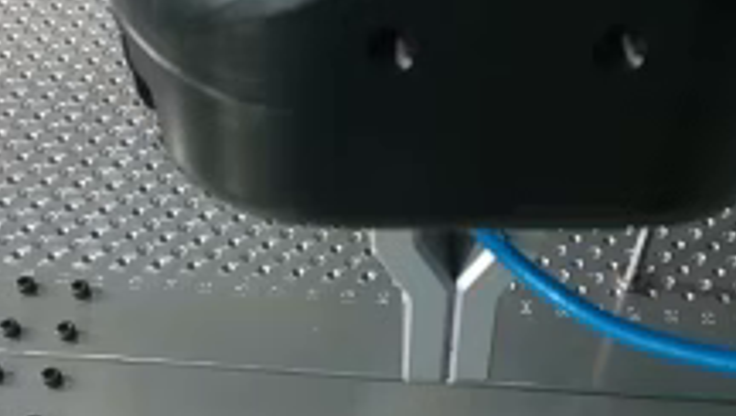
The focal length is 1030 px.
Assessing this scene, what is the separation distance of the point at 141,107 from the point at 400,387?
278mm

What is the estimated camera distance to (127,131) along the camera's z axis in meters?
0.67

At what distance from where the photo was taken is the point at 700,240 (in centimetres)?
61.2

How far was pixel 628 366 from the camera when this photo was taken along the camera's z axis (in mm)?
544

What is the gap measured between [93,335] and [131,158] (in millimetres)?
142

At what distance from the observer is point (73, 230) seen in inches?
23.88

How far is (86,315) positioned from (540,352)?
0.25 m

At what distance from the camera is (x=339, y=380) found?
533 millimetres

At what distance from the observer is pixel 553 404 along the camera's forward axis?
0.53 metres

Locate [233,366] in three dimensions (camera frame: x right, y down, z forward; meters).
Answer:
(-0.071, 0.083, 0.538)

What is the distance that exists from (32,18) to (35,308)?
0.27 metres

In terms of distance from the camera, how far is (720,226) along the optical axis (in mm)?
620

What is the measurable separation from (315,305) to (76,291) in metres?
0.13

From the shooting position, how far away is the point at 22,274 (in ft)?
1.90

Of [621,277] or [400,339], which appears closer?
[400,339]

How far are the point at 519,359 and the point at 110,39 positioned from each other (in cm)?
38.0

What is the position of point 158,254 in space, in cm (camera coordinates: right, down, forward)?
(-12.0, 2.7, 59.5)

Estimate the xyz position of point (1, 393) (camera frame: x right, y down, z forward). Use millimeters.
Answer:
(-186, 94, 522)

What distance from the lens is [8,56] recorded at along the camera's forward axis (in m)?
0.72
